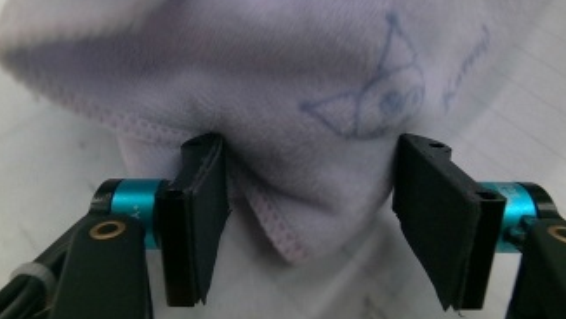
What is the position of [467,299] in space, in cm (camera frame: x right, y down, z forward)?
(3.4, 2.6, 7.2)

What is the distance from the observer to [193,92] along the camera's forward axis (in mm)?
79

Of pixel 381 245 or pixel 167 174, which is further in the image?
pixel 381 245

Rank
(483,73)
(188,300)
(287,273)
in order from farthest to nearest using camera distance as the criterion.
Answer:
(483,73)
(287,273)
(188,300)

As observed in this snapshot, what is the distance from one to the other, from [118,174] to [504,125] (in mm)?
131

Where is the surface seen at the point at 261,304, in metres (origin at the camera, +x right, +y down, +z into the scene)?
(-0.006, 0.037, 0.098)

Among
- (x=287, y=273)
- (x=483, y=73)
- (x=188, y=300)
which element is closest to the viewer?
(x=188, y=300)

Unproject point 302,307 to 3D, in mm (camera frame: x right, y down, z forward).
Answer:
(5, 38, 99)

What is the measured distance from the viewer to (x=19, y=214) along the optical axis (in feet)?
0.334

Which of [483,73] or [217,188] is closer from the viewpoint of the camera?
[217,188]

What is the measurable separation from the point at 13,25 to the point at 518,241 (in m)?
0.103

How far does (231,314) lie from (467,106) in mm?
108

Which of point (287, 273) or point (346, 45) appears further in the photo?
point (287, 273)

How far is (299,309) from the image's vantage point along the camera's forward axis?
3.88 inches

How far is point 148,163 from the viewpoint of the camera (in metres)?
0.086

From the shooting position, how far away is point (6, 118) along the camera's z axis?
0.379ft

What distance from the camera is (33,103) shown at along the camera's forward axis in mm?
119

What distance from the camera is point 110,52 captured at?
74 millimetres

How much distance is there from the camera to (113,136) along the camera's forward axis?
4.58 inches

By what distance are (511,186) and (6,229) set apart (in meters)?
0.123

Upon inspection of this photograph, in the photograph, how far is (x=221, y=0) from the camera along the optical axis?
70 millimetres

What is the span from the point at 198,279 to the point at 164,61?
44 mm

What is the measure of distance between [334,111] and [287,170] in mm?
16
